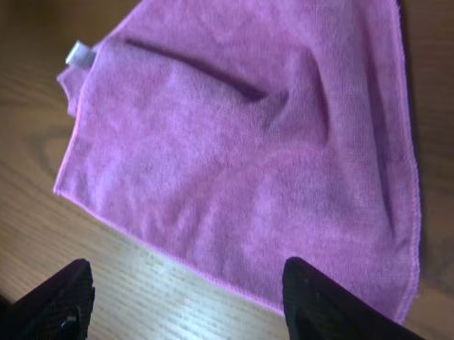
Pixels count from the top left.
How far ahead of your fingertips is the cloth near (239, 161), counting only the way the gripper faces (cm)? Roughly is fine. 13
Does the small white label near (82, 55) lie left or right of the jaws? left
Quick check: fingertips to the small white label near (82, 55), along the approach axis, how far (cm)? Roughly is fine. 20
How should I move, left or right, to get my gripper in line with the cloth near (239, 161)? right
